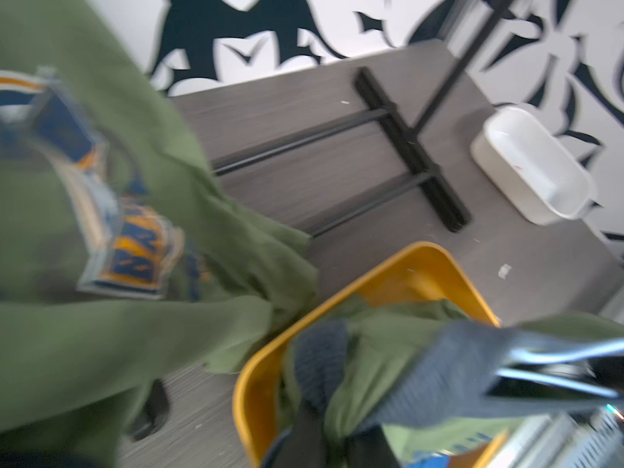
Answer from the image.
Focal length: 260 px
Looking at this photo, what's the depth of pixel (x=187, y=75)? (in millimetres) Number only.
491
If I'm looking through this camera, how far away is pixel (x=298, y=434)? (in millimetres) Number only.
65
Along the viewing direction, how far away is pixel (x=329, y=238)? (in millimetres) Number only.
451
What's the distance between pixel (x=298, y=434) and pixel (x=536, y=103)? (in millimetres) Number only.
863
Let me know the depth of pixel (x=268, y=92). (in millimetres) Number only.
541
